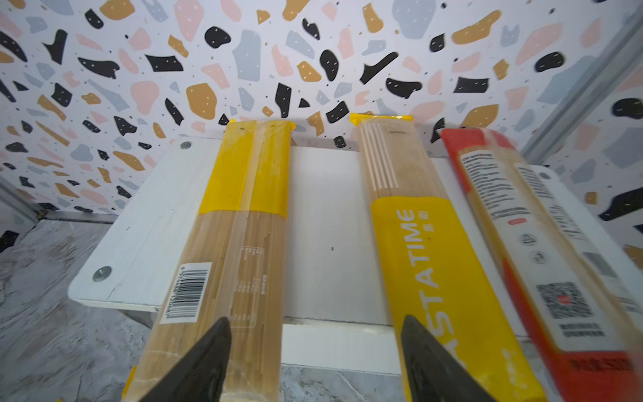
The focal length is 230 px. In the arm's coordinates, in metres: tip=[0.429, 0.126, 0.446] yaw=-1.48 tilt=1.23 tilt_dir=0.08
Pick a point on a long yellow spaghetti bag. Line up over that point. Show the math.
Long yellow spaghetti bag: at (436, 282)
Going straight down, the gripper lands at: (312, 367)
Error right in the image ≈ 0.092 m
Error up in the image ≈ 0.048 m
Image right, in the arm's axes = (cos(yaw), sin(yaw)) = (cos(-1.48), sin(-1.48)) = (0.091, -0.996)
Image up, in the arm's axes = (-sin(yaw), cos(yaw)) = (0.996, 0.091)
Move = error right × image right + error up × image up = 0.092 × (0.091, -0.996) + 0.048 × (0.996, 0.091) = (0.056, -0.087) m
Target = tip + move = (0.429, 0.126) + (0.056, -0.087) = (0.485, 0.039) m
Length of the move = √(0.056² + (-0.087)²) = 0.103 m
Lined up to begin with (within 0.02 m)? 0.103 ≥ 0.02, so no
